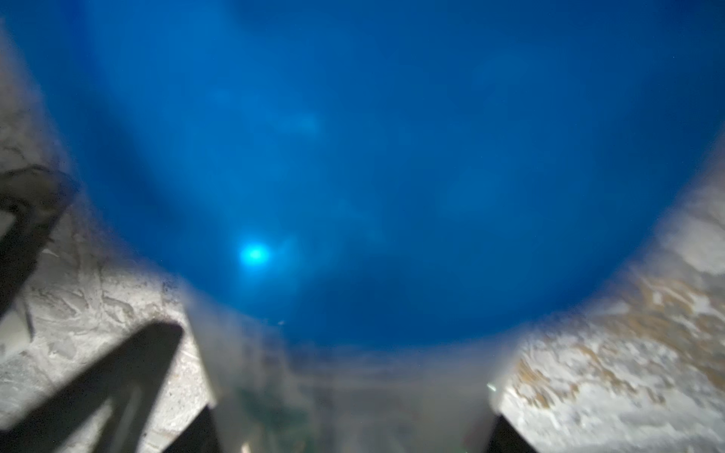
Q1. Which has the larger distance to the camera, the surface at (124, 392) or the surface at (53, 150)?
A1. surface at (53, 150)

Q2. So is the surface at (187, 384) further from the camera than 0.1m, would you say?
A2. yes

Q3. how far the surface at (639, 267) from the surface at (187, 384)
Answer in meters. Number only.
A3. 0.241

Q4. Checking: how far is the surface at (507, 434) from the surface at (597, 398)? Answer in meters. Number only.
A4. 0.079

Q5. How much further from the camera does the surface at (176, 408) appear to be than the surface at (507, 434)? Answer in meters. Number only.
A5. 0.109

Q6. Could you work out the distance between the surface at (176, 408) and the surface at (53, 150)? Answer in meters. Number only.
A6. 0.169

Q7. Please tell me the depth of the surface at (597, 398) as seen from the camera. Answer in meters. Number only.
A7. 0.107

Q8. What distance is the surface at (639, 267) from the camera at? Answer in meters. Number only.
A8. 0.093

